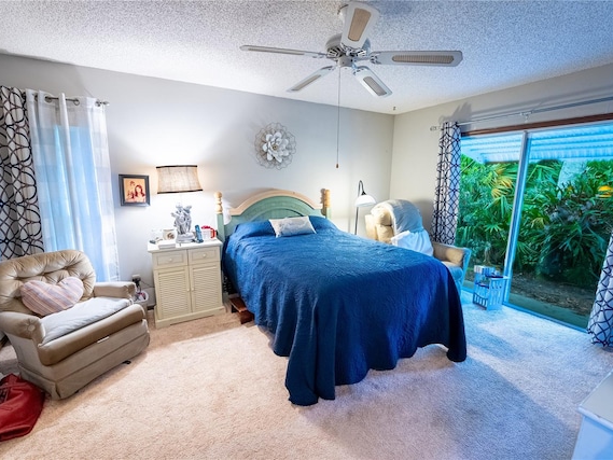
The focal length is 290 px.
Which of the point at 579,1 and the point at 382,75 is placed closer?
the point at 579,1

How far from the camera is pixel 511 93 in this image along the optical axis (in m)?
3.31

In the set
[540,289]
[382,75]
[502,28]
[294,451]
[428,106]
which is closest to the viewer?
[294,451]

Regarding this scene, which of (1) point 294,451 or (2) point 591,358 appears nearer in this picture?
(1) point 294,451

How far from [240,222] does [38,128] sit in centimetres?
204

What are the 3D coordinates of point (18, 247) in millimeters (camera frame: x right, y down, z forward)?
(-2537, 153, 2492)

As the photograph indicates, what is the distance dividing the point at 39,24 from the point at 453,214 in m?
4.43

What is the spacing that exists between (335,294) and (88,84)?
303 centimetres

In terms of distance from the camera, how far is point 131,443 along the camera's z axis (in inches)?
64.3

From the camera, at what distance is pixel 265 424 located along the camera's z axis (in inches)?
69.8

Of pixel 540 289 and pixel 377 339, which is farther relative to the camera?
pixel 540 289

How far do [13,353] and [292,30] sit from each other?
3424mm

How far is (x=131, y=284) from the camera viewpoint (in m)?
2.52

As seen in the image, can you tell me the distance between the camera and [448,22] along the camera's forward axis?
1.96 metres

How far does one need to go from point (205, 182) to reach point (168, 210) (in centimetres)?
53

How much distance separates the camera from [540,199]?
10.9 ft

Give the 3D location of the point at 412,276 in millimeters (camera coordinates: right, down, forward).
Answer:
(801, 353, 2228)

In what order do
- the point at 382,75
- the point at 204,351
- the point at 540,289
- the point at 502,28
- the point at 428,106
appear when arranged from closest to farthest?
the point at 502,28, the point at 204,351, the point at 382,75, the point at 540,289, the point at 428,106

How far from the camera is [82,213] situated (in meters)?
2.70

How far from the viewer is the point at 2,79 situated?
239 cm

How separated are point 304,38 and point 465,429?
283 centimetres

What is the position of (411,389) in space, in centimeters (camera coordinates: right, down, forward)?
(75, 114, 210)

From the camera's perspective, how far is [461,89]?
342cm
